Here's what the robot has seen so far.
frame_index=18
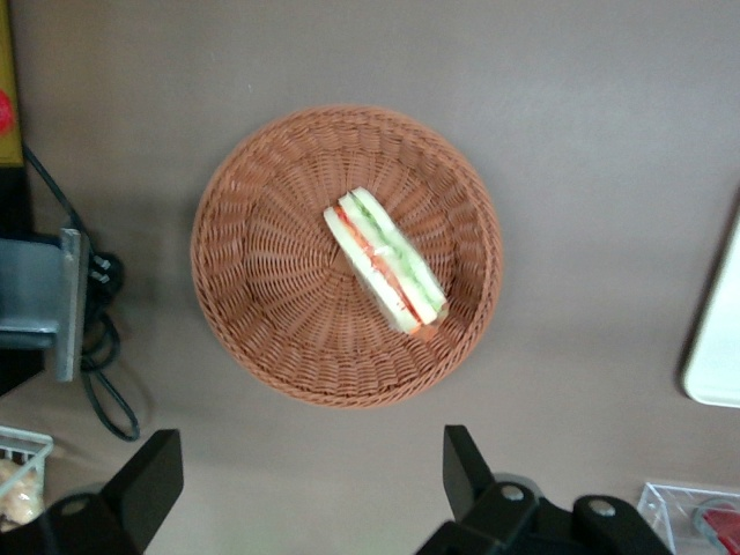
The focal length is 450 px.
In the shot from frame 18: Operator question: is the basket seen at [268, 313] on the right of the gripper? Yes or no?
No
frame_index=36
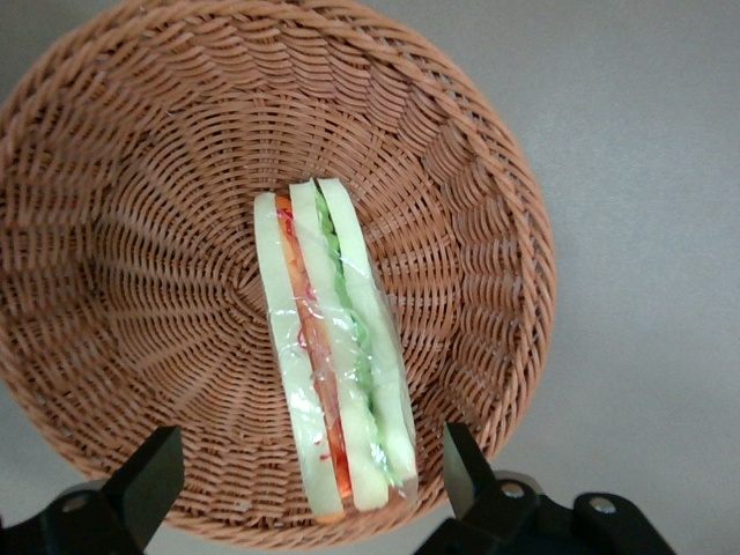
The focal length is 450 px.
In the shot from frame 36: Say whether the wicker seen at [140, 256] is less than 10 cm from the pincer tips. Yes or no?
No
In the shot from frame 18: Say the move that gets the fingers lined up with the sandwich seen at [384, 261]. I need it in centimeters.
Shift it 2.3 cm right and 3.4 cm up.
